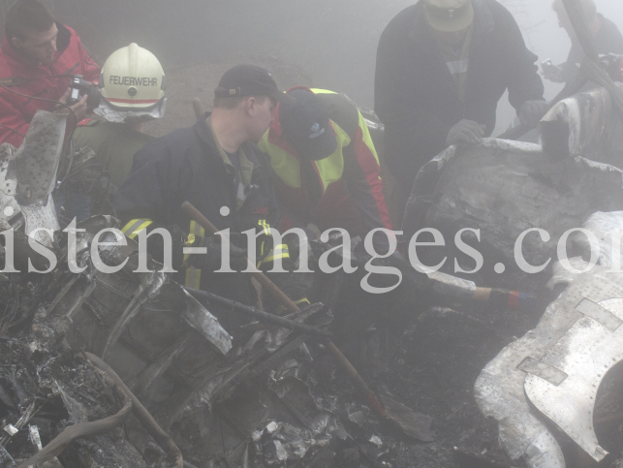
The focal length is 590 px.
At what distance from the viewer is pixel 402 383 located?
295cm

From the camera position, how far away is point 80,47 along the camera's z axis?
4.38 meters

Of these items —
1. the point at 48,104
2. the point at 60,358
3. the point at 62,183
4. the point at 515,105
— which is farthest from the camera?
the point at 515,105

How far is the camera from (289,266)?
3.01 m

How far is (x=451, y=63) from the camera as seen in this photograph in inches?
170

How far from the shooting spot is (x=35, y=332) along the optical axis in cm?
206

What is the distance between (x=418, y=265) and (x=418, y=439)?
891 millimetres

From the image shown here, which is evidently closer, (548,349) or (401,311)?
(548,349)

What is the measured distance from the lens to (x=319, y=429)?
2.46 metres

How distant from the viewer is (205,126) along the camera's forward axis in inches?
123

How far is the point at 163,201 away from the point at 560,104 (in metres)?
2.59

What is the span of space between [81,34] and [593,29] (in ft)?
29.5

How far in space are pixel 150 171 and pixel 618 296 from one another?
2252 millimetres

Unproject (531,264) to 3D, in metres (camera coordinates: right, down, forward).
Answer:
(1.24, 0.17, 3.36)

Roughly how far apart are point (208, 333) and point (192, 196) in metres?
0.90

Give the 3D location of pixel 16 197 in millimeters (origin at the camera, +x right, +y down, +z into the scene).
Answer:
(-1420, -176, 2831)

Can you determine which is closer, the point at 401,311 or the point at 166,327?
the point at 166,327

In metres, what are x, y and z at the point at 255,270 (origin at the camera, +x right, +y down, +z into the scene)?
(-0.26, 0.17, 2.71)

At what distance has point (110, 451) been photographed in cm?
188

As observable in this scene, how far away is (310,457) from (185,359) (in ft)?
2.12

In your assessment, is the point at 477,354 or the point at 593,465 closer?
the point at 593,465

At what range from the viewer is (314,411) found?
2.54 meters

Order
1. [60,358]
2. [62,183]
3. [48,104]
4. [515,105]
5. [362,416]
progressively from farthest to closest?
[515,105] > [48,104] > [62,183] > [362,416] > [60,358]
